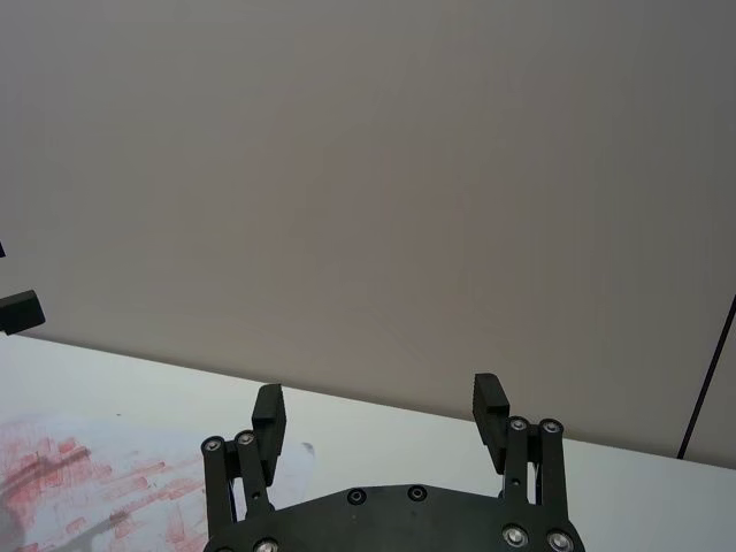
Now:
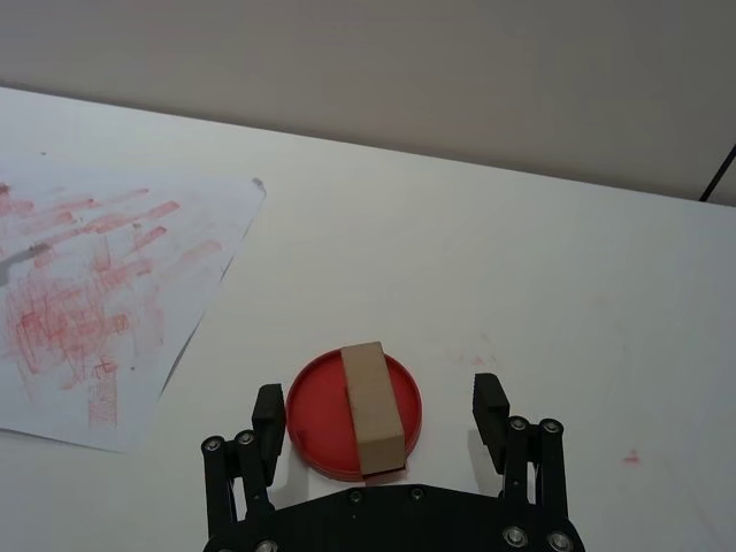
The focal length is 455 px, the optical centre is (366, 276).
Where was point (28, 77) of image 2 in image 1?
[107, 340]
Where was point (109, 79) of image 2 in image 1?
[178, 346]
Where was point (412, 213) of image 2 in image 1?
[443, 476]
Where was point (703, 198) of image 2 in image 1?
[680, 455]
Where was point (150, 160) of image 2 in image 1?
[212, 422]
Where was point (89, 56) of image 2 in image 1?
[166, 329]
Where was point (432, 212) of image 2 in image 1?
[460, 475]
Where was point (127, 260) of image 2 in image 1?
[199, 529]
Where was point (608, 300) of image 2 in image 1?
out of view
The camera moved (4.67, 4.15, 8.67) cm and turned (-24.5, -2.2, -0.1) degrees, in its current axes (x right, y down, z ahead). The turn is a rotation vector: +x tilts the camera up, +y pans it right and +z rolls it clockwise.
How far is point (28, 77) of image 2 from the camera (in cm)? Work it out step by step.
In image 1: (107, 340)
Lens distortion: small
With the camera's turn undone = (107, 340) rotated by (24.5, 2.2, 0.1) degrees = (122, 142)
Parallax in x = 122 - 28 = 94 px
Pixels from centre = 122 - 366 = -244 px
Depth = (focal length * move right - pixels from centre * move ahead) / parallax = (455 * 4.67 - (-244) * 8.67) / 94 = (2124.85 - (-2115.48)) / 94 = 4240.33 / 94 = 45.1 cm
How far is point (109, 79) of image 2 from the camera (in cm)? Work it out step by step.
In image 1: (178, 346)
Lens distortion: small
With the camera's turn undone = (178, 346) rotated by (24.5, 2.2, 0.1) degrees = (194, 148)
Parallax in x = 194 - 109 = 85 px
Pixels from centre = 194 - 366 = -172 px
Depth = (focal length * move right - pixels from centre * move ahead) / parallax = (455 * 4.67 - (-172) * 8.67) / 85 = (2124.85 - (-1491.24)) / 85 = 3616.09 / 85 = 42.5 cm
